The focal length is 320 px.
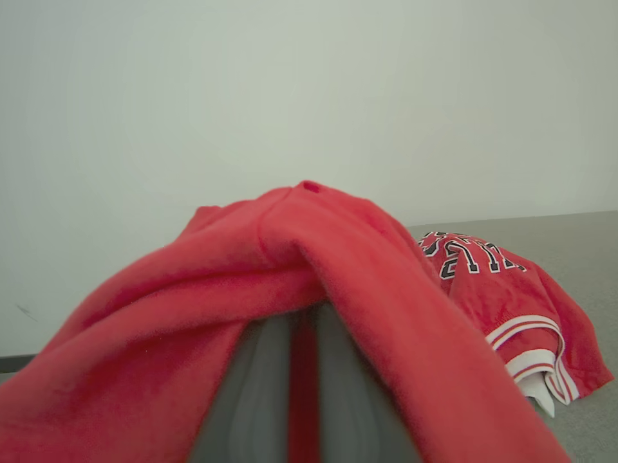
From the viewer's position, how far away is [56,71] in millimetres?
466

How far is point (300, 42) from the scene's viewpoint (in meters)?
0.53

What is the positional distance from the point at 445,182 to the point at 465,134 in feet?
0.33

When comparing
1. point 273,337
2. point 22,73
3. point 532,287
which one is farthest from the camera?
point 22,73

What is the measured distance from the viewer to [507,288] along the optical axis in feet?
1.02

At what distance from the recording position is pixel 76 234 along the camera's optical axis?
1.907 feet

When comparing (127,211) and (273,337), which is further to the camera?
(127,211)

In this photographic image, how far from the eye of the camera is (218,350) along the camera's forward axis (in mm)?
71

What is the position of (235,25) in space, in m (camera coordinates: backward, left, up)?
(-0.497, 0.118, 0.331)

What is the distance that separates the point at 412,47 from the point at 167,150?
0.47 meters

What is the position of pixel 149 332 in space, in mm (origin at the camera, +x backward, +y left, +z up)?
(-71, 37, -23)

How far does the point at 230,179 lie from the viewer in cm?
59.9

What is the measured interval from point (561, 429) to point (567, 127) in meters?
0.68

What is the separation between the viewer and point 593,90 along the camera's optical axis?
26.48 inches

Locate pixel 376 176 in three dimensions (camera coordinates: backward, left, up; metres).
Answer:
(-0.661, -0.137, 0.112)

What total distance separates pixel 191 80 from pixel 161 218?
0.26 metres

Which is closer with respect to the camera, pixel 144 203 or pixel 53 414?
pixel 53 414

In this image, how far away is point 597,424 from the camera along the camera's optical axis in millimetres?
267

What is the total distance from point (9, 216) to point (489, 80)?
0.94 metres

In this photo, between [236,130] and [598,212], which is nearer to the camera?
[236,130]

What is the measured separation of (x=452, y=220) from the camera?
74.0cm

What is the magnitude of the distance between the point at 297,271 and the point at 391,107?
0.60 m

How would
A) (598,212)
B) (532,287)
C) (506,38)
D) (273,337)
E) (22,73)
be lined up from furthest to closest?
(598,212) → (506,38) → (22,73) → (532,287) → (273,337)
